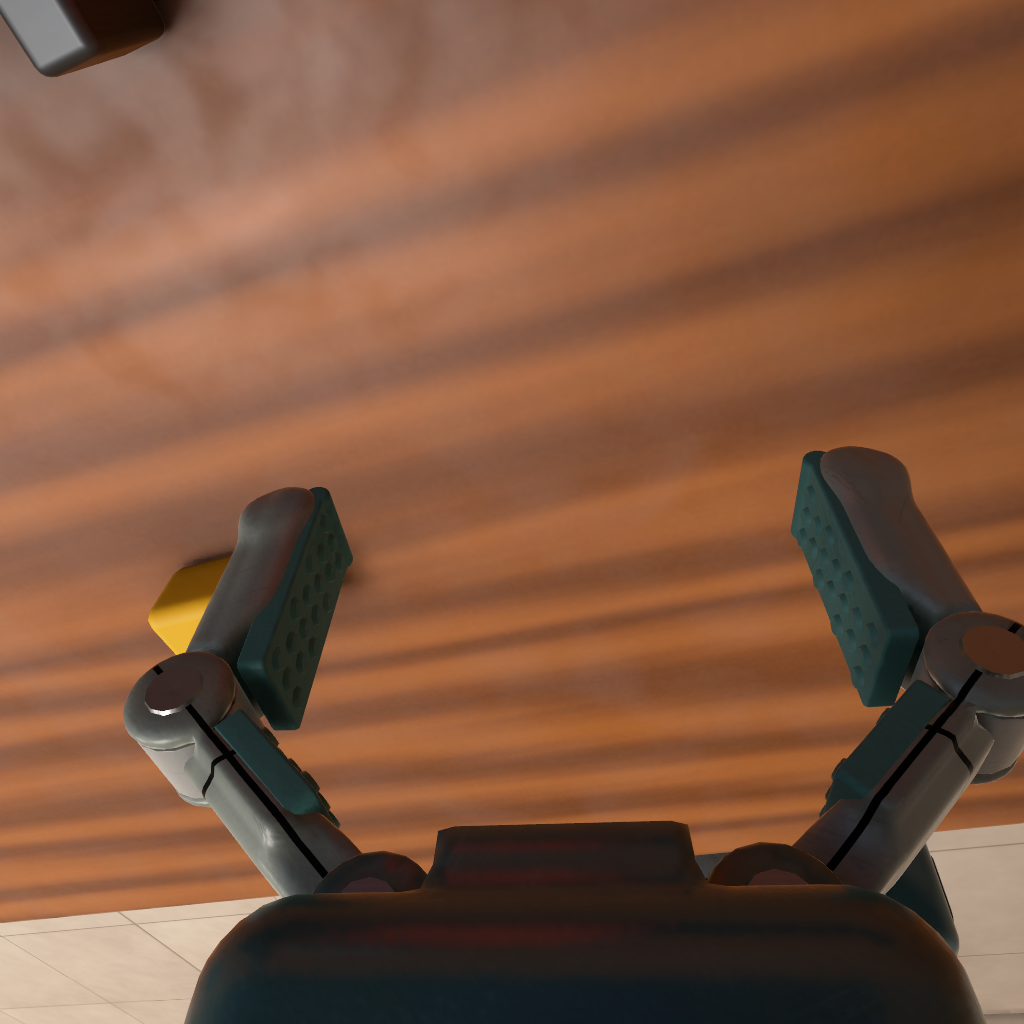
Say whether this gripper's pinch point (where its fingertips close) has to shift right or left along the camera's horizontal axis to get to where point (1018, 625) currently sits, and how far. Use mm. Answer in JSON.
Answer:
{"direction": "right", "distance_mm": 47}

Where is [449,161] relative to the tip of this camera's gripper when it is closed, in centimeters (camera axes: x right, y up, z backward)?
(-2.4, 8.7, -7.4)

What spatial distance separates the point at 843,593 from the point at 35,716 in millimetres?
388

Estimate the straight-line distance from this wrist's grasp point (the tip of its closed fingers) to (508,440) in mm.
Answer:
127

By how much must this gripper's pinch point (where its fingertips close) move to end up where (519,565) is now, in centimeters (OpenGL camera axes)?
(-0.5, -2.1, -15.8)

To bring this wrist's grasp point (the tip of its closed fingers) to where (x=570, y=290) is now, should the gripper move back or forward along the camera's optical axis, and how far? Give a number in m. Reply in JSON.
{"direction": "forward", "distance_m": 0.092}

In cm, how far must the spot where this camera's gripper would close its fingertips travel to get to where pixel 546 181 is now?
11.2

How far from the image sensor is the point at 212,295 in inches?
8.76

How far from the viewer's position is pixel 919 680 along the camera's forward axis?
0.266 ft

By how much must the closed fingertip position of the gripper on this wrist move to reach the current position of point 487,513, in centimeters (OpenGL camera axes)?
(-1.6, -0.2, -14.4)

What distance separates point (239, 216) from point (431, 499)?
0.104 m

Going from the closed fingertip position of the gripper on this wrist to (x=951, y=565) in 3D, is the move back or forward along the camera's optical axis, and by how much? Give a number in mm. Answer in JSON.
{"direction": "back", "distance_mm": 27}

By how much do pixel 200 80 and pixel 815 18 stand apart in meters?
0.144

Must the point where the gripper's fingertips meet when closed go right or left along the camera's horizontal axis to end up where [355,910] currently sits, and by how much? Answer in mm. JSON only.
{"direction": "left", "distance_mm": 20}

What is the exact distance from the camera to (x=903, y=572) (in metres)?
0.091

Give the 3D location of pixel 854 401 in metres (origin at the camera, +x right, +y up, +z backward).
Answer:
(0.101, 0.032, -0.225)

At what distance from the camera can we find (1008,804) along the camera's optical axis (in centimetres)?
34.0

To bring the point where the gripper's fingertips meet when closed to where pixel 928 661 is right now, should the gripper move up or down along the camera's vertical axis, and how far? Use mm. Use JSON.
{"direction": "down", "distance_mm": 18}

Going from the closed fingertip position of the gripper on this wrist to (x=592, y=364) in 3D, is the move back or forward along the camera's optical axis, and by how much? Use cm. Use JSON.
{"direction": "forward", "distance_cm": 10.6}

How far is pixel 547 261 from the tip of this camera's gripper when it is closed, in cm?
11.0
